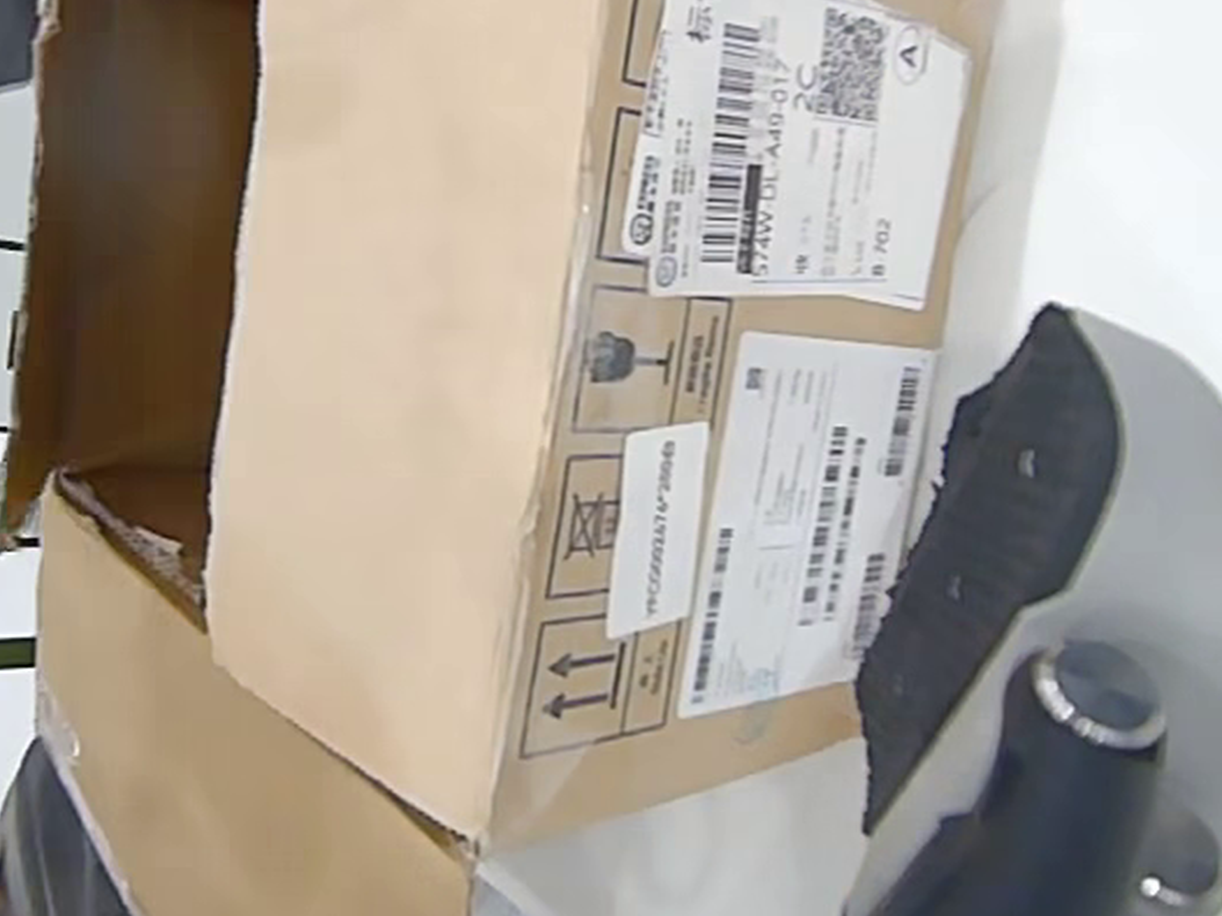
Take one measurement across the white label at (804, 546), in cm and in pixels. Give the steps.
Physical size ≈ 9.9 cm
Edges: (781, 695), (836, 342)
Size in the image = √((836 - 781)² + (695 - 342)²) = 357 px
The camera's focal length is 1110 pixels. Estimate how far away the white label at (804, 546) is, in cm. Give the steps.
Distance from the camera = focal length · physical size / size in the image = 1110 · 9.9 / 357 = 30.8 cm
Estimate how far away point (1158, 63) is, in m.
0.289
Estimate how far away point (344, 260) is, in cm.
29.0
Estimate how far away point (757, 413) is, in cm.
27.6
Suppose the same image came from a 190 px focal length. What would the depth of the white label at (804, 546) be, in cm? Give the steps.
Distance from the camera = focal length · physical size / size in the image = 190 · 9.9 / 357 = 5.3 cm
